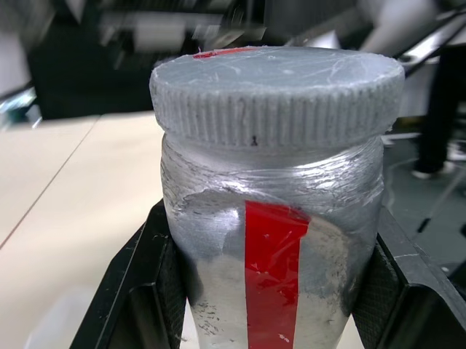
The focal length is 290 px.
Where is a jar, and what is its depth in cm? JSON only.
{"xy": [272, 149], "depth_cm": 5.1}
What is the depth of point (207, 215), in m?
0.059
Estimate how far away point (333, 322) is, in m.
0.070
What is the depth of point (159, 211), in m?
0.075
